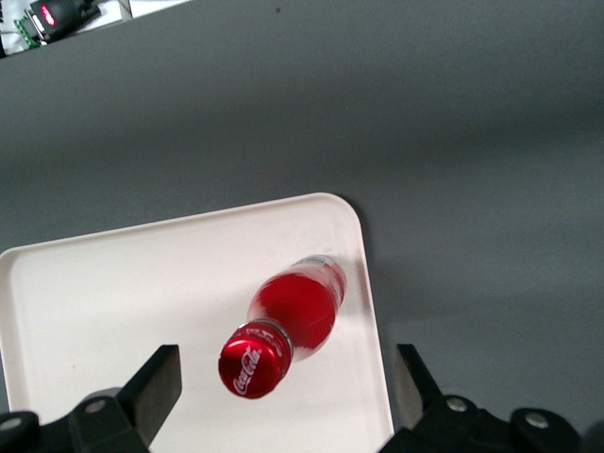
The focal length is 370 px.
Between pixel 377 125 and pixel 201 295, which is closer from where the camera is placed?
pixel 377 125

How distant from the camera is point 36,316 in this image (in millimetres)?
367

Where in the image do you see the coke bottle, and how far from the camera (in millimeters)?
[288,332], 186 millimeters

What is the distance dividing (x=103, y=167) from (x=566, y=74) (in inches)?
16.78

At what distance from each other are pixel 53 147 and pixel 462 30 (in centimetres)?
40.4

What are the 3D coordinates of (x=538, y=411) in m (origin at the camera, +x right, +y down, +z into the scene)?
(0.058, 0.046, 0.089)

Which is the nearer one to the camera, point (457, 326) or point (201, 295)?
point (457, 326)

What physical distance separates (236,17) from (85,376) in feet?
1.242

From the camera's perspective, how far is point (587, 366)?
11.74 inches

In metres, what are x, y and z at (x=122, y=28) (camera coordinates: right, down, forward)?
(-0.180, -0.195, 0.353)

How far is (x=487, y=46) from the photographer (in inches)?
12.11

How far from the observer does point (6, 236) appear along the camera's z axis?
14.64 inches

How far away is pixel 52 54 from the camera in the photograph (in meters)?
0.363

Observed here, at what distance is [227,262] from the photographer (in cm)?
33.9

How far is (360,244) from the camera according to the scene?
0.322 meters

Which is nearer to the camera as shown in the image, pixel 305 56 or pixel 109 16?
pixel 305 56

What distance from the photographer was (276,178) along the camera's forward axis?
0.333m

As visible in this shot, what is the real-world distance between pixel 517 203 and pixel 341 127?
0.164m
